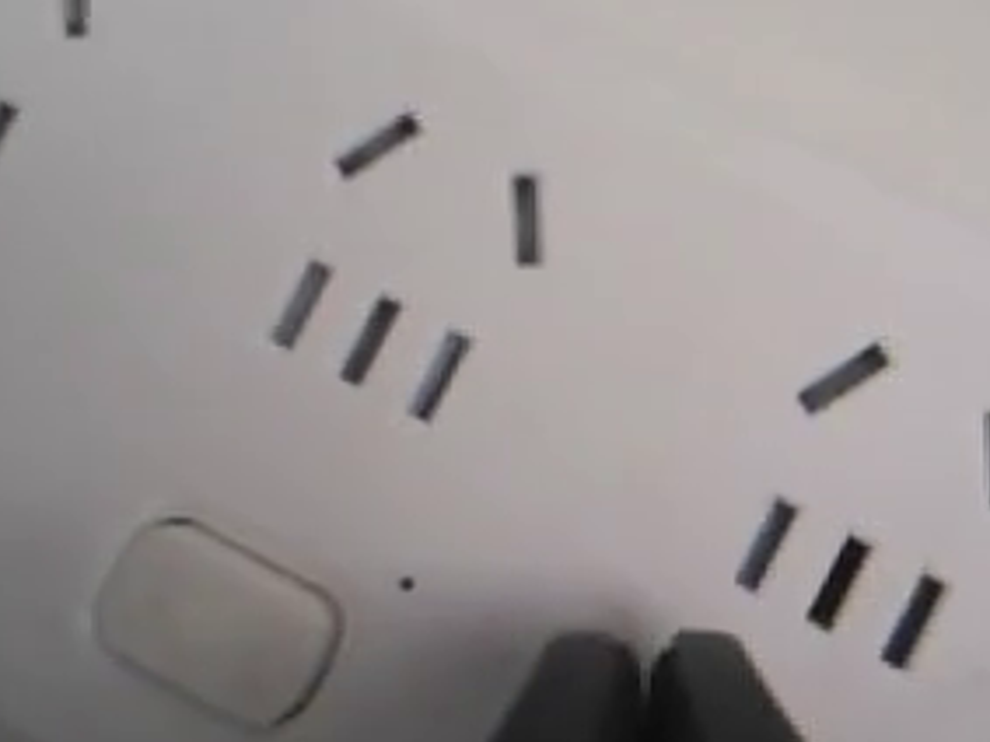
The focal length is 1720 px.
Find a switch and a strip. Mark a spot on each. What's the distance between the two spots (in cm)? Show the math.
Switch: at (211, 624), depth ≈ 13.7 cm
Strip: at (659, 348), depth ≈ 13.6 cm
Difference in the image plane ≈ 4.2 cm
Depth difference = 13.7 − 13.6 = 0.1 cm
Straight-line distance = √(difference in the image plane² + depth difference²) = √(4.2² + 0.1²) = 4.2 cm
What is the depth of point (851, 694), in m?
0.132
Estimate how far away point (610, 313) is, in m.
0.136
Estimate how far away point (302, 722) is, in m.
0.136
